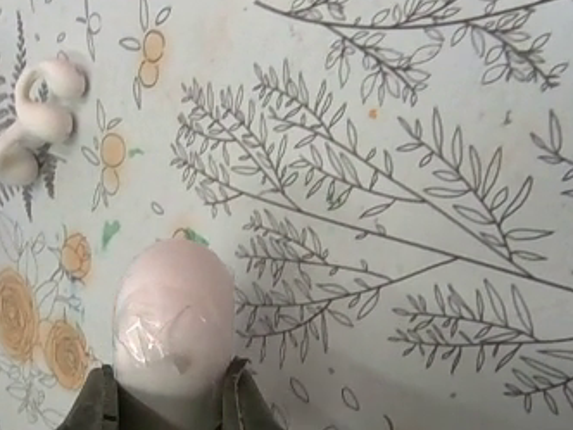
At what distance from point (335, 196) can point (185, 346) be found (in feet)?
0.20

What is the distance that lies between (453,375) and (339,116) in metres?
0.06

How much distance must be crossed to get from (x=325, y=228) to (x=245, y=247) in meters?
0.03

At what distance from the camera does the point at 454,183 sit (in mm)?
148

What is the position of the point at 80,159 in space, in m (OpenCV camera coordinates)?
(-0.072, -0.019, 0.232)

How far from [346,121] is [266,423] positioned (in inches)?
3.17

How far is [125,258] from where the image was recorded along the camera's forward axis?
0.22 m

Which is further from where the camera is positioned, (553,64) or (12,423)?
(12,423)

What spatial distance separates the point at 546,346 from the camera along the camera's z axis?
0.14 m

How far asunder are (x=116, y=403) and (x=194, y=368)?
1.6 cm

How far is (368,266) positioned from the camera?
0.16 metres

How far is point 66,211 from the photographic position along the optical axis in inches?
9.43

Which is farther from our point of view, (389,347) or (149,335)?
(389,347)

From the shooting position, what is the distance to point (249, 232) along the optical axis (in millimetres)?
184

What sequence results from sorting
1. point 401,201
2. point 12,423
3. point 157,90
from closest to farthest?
point 401,201, point 157,90, point 12,423

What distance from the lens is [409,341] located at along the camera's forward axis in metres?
0.15

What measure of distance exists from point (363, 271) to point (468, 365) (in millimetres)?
31

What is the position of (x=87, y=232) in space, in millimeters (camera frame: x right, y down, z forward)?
(-70, 6, 232)

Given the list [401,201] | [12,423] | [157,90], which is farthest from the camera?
[12,423]

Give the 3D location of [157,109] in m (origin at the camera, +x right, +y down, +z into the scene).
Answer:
(-0.039, -0.031, 0.205)

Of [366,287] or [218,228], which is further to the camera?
[218,228]

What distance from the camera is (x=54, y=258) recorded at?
0.809ft

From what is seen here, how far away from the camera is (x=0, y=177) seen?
0.24 meters
